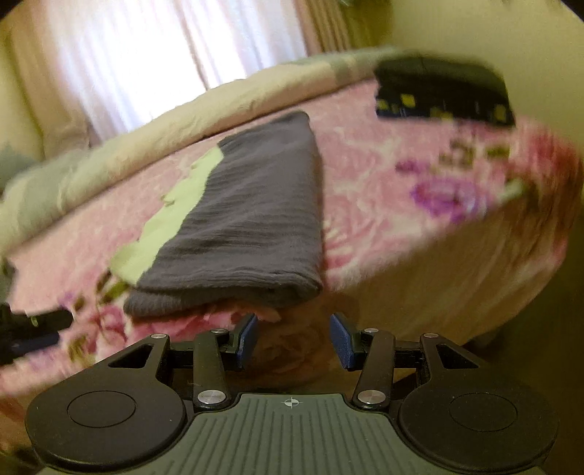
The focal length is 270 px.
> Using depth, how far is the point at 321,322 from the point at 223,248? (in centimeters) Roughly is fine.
12 centimeters.
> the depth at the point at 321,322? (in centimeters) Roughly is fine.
26 centimeters.
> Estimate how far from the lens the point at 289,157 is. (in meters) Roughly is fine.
0.36 meters.
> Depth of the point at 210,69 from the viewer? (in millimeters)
1563 millimeters.
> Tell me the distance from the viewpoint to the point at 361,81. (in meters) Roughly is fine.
0.83 meters.
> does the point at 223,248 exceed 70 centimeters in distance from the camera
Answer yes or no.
No.
